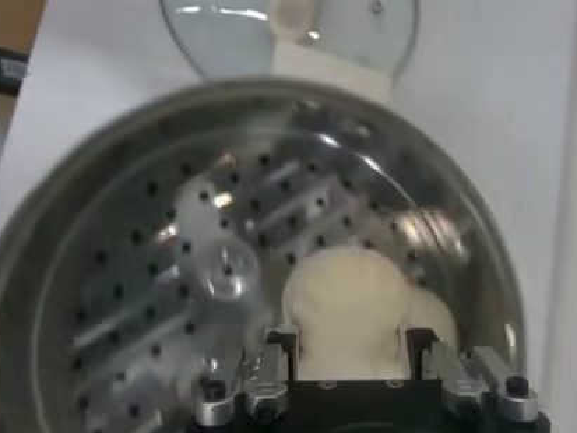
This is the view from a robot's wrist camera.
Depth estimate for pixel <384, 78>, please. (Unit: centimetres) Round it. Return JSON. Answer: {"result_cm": 29}
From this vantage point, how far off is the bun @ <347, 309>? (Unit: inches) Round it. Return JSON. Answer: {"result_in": 9}
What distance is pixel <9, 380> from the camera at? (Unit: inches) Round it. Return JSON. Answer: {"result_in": 10}
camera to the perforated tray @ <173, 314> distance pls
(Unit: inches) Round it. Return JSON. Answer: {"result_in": 12}
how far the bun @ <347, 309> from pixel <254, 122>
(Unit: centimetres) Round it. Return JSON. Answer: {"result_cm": 15}
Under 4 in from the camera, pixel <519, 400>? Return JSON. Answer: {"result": false}
